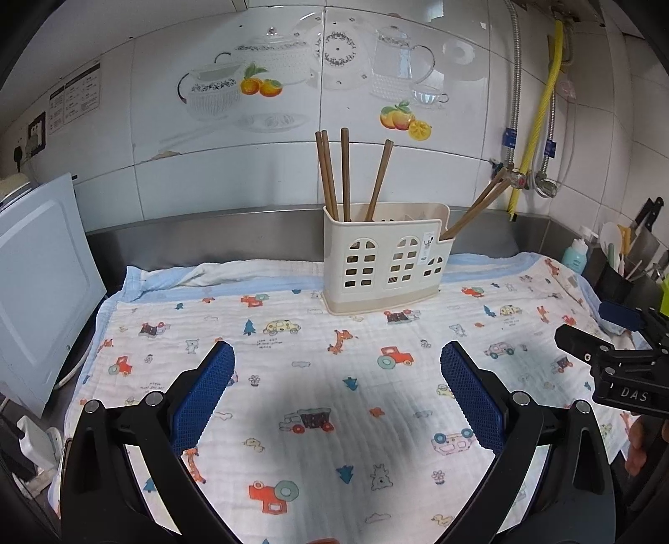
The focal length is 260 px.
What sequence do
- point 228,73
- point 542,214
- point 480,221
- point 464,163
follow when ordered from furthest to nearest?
point 542,214 > point 480,221 > point 464,163 > point 228,73

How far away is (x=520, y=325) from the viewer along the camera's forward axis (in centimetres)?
34.6

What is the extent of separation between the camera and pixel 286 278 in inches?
16.78

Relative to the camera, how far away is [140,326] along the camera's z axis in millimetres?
305

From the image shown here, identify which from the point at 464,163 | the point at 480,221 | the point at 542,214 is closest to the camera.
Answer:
the point at 464,163

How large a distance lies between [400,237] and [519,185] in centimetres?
32.2

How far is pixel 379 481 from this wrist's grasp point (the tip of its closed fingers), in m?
0.167

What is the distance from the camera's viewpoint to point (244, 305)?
37.1 cm

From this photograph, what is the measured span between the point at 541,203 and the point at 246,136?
2.386ft

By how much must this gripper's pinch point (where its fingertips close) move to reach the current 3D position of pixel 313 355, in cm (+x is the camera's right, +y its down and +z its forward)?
(-2.9, 6.8, 17.3)

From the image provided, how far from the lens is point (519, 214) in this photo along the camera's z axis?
503mm

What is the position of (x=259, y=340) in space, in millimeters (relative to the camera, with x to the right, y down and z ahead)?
(-102, 91, 316)

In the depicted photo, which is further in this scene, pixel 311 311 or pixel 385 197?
pixel 385 197

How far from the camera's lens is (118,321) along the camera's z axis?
0.304 m

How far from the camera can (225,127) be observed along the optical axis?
0.332 metres

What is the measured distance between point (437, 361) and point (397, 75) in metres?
0.444

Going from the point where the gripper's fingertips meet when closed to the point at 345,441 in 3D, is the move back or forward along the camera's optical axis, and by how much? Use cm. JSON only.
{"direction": "forward", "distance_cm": 8.1}

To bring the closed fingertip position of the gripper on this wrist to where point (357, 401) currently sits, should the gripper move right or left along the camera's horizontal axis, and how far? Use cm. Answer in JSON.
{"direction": "right", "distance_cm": 2.2}

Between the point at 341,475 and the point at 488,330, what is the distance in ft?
0.968

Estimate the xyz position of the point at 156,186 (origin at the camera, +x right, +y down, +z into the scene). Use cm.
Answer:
(-31.6, -14.8, 35.1)

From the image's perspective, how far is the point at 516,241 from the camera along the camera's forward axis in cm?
54.3

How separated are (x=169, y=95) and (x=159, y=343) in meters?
0.384

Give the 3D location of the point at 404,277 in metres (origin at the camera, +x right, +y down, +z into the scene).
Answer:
(0.095, 0.009, 0.360)

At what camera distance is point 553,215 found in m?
0.534

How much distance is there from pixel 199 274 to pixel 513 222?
0.681 meters

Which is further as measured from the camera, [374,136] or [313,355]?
[374,136]

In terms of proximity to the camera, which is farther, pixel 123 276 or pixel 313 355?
pixel 123 276
